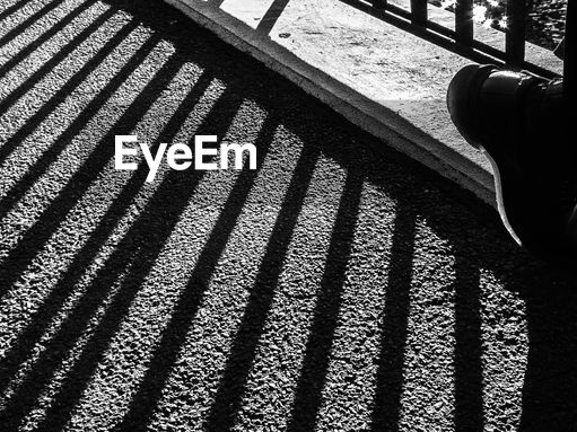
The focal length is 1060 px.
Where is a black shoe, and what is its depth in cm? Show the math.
Location: (523, 152)
Endpoints: (482, 65), (568, 250)
Size in pixels = √((568 − 482)² + (250 − 65)²) = 204 px
Real size ≈ 23.9 cm
Distance = focal length × real size ÷ size in pixels = 1060 × 23.9 ÷ 204 = 124.2 cm
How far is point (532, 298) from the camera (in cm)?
122.7
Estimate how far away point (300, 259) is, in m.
1.332
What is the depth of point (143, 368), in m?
1.159
